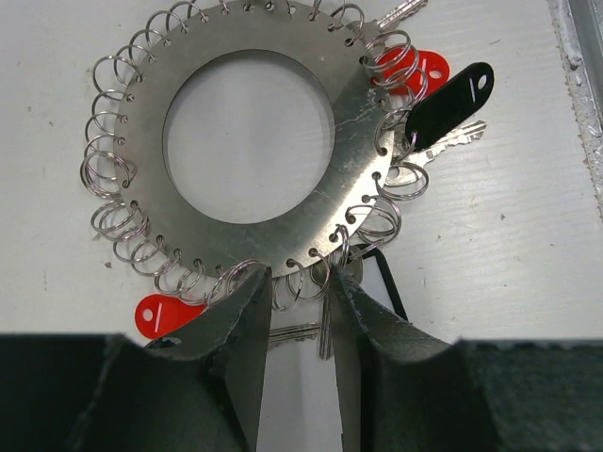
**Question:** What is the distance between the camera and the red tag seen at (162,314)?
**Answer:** Looking through the camera, the red tag seen at (162,314) is about 18 cm away.

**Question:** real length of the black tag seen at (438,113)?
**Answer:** At its longest, the black tag seen at (438,113) measures roughly 5 cm.

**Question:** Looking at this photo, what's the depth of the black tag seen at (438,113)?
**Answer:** The distance from the camera to the black tag seen at (438,113) is 16 cm.

